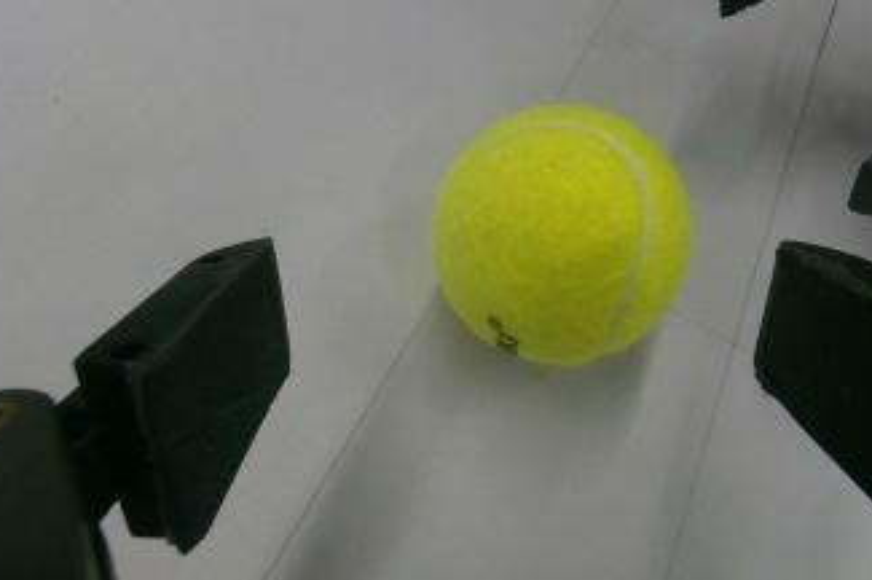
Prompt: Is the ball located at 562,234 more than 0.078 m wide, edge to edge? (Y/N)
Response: N

